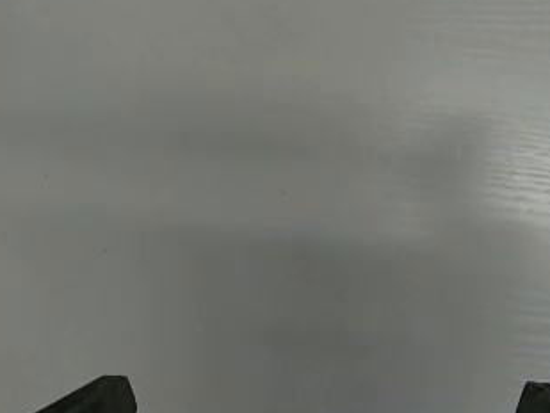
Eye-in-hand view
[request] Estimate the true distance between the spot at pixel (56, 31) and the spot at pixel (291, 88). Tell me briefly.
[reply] Somewhere around 0.104 meters.
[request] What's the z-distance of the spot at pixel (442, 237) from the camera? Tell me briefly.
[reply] Around 0.277 meters.
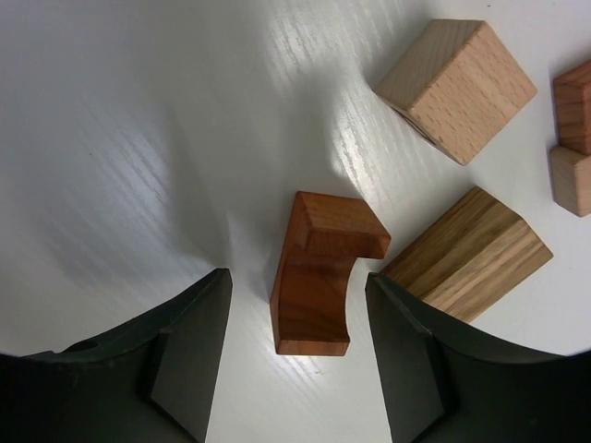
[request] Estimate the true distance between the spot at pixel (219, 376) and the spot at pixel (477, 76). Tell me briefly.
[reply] Somewhere around 0.173 meters.
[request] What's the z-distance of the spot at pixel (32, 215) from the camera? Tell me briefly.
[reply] Around 0.128 meters.
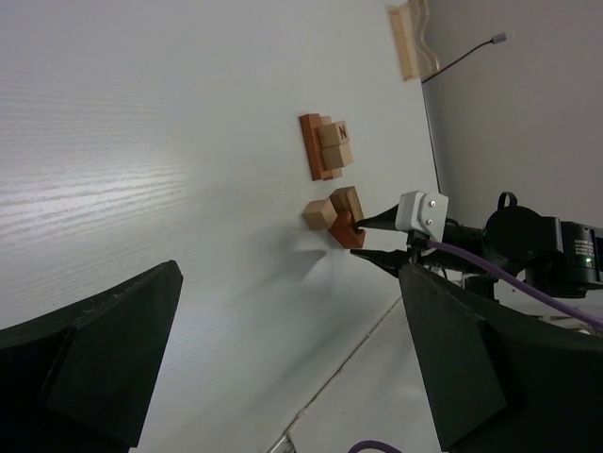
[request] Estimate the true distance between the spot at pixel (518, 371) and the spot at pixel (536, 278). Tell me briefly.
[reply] Somewhere around 0.393 meters.
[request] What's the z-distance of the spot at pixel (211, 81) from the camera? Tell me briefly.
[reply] Around 0.378 meters.
